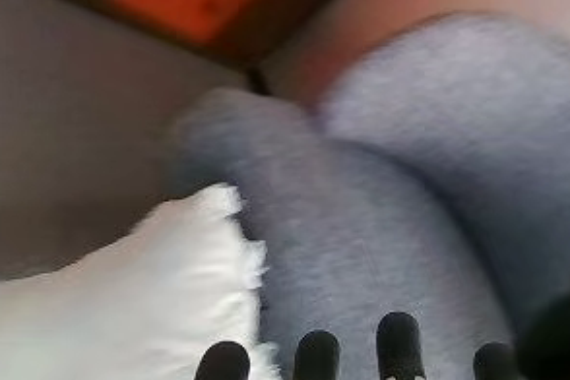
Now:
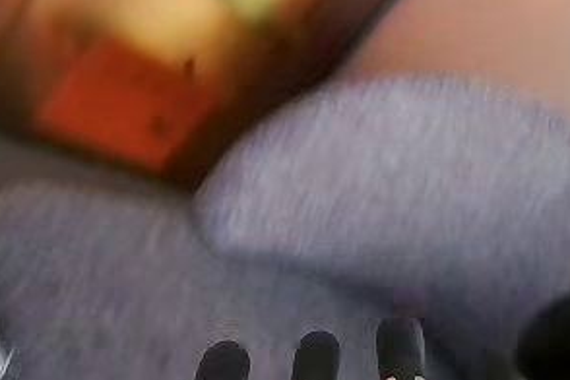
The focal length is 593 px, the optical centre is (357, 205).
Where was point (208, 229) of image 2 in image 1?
[323, 121]
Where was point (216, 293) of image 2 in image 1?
[338, 171]
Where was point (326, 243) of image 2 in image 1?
[395, 135]
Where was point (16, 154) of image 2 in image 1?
[98, 28]
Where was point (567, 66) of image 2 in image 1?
out of view
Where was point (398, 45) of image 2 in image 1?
out of view
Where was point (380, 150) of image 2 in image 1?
[445, 68]
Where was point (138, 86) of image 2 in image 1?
out of view
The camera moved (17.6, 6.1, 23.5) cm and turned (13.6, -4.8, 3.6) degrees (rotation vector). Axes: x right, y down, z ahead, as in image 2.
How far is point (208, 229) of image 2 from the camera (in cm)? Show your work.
Match in image 1: (323, 121)
Lens distortion: small
With the camera's turn undone = (323, 121) rotated by (-13.6, 4.8, -3.6) degrees = (372, 263)
Disparity in x = 372 - 208 = 164 px
Pixels from centre = 372 - 357 = 15 px
Depth = (focal length · move right - pixels from centre · move ahead) / disparity = (593 · 17.6 - 15 · 23.5) / 164 = (10436.8 - 352.5) / 164 = 10084.3 / 164 = 61.5 cm
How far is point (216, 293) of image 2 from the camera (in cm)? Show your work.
Match in image 1: (338, 171)
Lens distortion: small
With the camera's turn undone = (338, 171) rotated by (-13.6, 4.8, -3.6) degrees = (390, 313)
Disparity in x = 390 - 216 = 174 px
Pixels from centre = 390 - 357 = 33 px
Depth = (focal length · move right - pixels from centre · move ahead) / disparity = (593 · 17.6 - 33 · 23.5) / 174 = (10436.8 - 775.5) / 174 = 9661.3 / 174 = 55.5 cm
